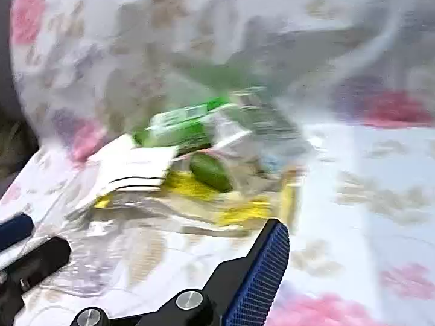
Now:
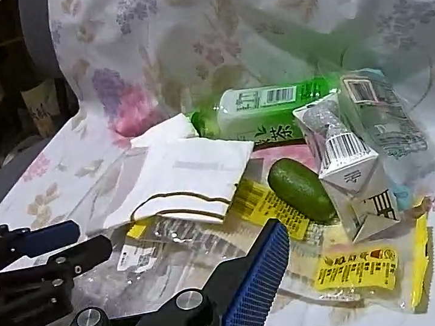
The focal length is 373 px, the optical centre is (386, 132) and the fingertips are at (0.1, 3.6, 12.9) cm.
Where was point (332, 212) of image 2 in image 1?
[229, 182]
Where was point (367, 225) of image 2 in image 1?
[251, 184]
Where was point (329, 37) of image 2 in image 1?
[225, 67]
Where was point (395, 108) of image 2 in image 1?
[274, 112]
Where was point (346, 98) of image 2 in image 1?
[237, 106]
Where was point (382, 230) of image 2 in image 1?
[262, 188]
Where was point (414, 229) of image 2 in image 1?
[285, 186]
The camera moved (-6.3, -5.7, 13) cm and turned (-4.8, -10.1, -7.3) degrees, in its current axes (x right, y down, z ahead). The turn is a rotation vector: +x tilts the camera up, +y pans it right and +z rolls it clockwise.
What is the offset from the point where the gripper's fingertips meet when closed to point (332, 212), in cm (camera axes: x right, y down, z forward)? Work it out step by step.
In image 1: (229, 182)
Lens distortion: large, but it mostly cancels out here
Corrected for the turn = (229, 182) rotated by (4.8, 10.1, 7.3) degrees = (300, 134)
Disparity in y = 134 - 212 = -78 px
Pixels from centre = 134 - 132 = 2 px
Depth = (focal length * move down - pixels from centre * move ahead) / disparity = (373 * (-5.7) - 2 * 13) / (-78) = (-2126.1 - 26) / (-78) = -2152.1 / (-78) = 27.6 cm
Right of the camera ~ -4.1 cm
Down from the camera ~ 6.1 cm
Offset = (right, down, depth) - fingertips = (-4.1, 6.1, 27.6) - (0.1, 3.6, 12.9) = (-4.2, 2.5, 14.7) cm
Between the fingers? no
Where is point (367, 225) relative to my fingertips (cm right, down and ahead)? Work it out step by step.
In image 1: (251, 184)
Lens distortion: small
Corrected for the turn = (251, 184) rotated by (4.8, 10.1, 7.3) degrees = (319, 138)
Disparity in y = 138 - 225 = -87 px
Pixels from centre = 138 - 132 = 6 px
Depth = (focal length * move down - pixels from centre * move ahead) / disparity = (373 * (-5.7) - 6 * 13) / (-87) = (-2126.1 - 78) / (-87) = -2204.1 / (-87) = 25.3 cm
Right of the camera ~ -1.4 cm
Down from the camera ~ 6.5 cm
Offset = (right, down, depth) - fingertips = (-1.4, 6.5, 25.3) - (0.1, 3.6, 12.9) = (-1.5, 2.9, 12.4) cm
Between the fingers? no
